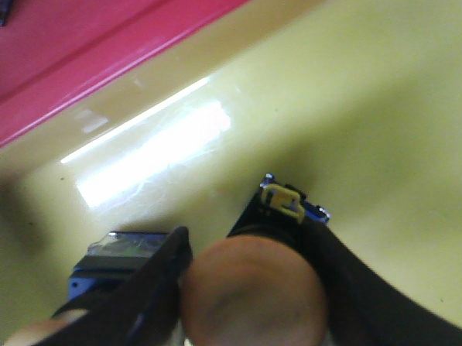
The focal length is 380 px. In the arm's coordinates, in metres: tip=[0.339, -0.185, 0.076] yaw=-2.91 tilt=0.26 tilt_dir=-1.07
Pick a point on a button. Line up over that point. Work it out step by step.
Button: pixel (255, 291)
Where the gripper would land: (254, 255)
Gap right in the image ≈ 0.003 m
Gap up in the image ≈ 0.007 m, after correcting for the viewing angle (in raw pixels, the point is below the landing spot)
Image right, in the arm's axes = (cos(yaw), sin(yaw)) = (cos(-2.91), sin(-2.91)) = (-0.973, -0.230)
Image up, in the arm's axes = (-sin(yaw), cos(yaw)) = (0.230, -0.973)
Move = gap right * image right + gap up * image up = 0.003 * (-0.973, -0.230) + 0.007 * (0.230, -0.973) = (-0.001, -0.008) m
Goal = tip + move = (0.339, -0.185) + (-0.001, -0.008) = (0.338, -0.193) m
Distance to move = sqrt((-0.001)^2 + (-0.008)^2) = 0.008 m
Lined up before the move (within 0.02 m)? 0.008 < 0.02, so yes
